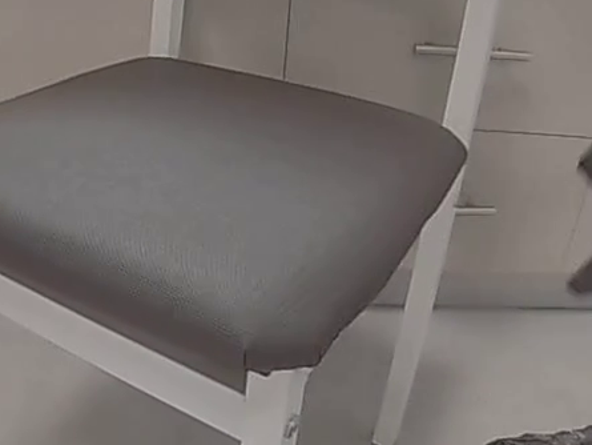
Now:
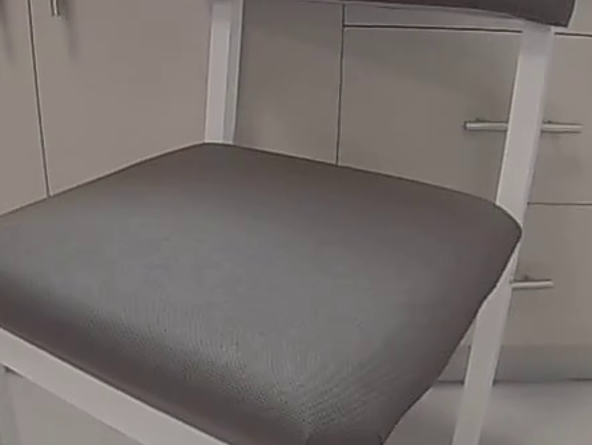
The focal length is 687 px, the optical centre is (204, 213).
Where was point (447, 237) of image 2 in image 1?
[393, 155]
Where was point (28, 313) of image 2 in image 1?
out of view
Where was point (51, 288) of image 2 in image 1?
out of view
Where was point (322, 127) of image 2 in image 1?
[269, 44]
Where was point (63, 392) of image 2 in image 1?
out of view
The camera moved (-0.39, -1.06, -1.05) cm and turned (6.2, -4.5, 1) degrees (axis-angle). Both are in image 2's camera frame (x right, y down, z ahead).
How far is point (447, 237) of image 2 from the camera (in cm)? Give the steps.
Same point in image 1: (393, 155)
Lens distortion: too large to triangulate
Depth by eye ≈ 51.9 cm
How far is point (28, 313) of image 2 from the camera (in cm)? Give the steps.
Same point in image 1: out of view, so can't triangulate
Depth by eye ≈ 44.7 cm
